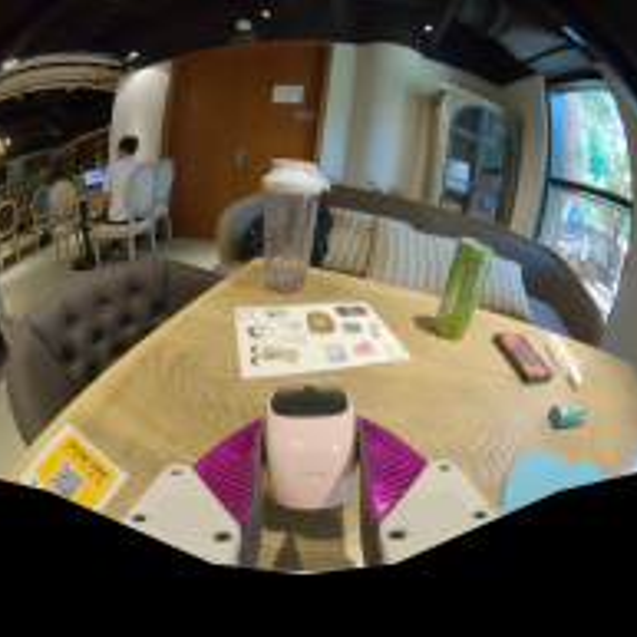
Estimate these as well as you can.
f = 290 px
nearer item, the spot at (x=318, y=285) vs the spot at (x=183, y=252) ... The spot at (x=318, y=285)
camera-to-spot at (x=417, y=368) distance ... 35 cm
foreground pick, the spot at (x=351, y=278) vs the spot at (x=315, y=239) ... The spot at (x=351, y=278)
the spot at (x=457, y=311) compared to the spot at (x=282, y=150), nearer ... The spot at (x=457, y=311)
the spot at (x=351, y=278)–the spot at (x=318, y=285) distance ... 8 cm
3D distance between the spot at (x=417, y=368) and the spot at (x=315, y=239) ... 101 cm
the spot at (x=282, y=150)–the spot at (x=183, y=252) distance ... 156 cm
